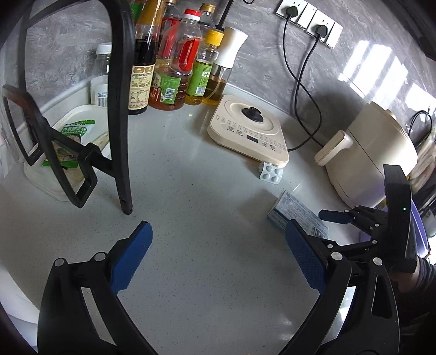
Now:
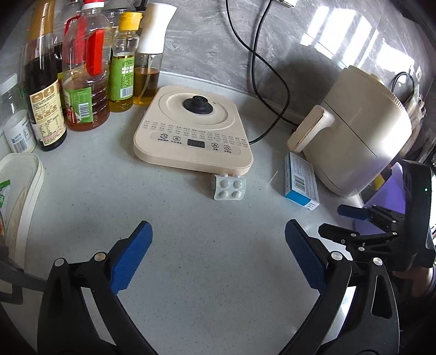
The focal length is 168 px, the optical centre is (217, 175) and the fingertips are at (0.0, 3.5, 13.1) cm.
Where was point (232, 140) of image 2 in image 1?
[276, 143]
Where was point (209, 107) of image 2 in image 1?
[260, 118]
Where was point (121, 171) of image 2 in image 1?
[196, 143]
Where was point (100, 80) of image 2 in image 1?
[187, 75]
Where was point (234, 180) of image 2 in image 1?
[275, 168]
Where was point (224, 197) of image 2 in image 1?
[266, 179]
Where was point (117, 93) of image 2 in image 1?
[193, 90]
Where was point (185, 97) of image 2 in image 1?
[243, 106]
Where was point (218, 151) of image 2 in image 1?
[266, 148]
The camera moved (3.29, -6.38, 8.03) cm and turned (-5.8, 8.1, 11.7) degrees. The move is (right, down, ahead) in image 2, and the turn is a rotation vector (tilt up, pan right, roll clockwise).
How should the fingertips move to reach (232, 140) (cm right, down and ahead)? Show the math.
In image 1: (276, 143)
Lens distortion: too large to triangulate
Estimated depth ≈ 25.7 cm
Right of the camera = (x - centre x) * depth / focal length = (232 - 217) * 25.7 / 168 = 2.3 cm
Down from the camera = (y - centre y) * depth / focal length = (140 - 175) * 25.7 / 168 = -5.4 cm
From the fingertips = (right, down, depth) - fingertips = (2.3, -5.4, 25.7) - (0.0, 3.5, 13.1) = (2.3, -8.9, 12.6) cm
Between the fingers? no
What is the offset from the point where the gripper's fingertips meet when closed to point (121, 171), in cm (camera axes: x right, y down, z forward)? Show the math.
In image 1: (196, 143)
Lens distortion: too large to triangulate
Estimated depth ≈ 19.0 cm
Right of the camera ≈ -12.2 cm
Down from the camera ≈ -0.4 cm
From the fingertips = (right, down, depth) - fingertips = (-12.2, -0.4, 19.0) - (0.0, 3.5, 13.1) = (-12.2, -3.9, 5.9) cm
Between the fingers? no
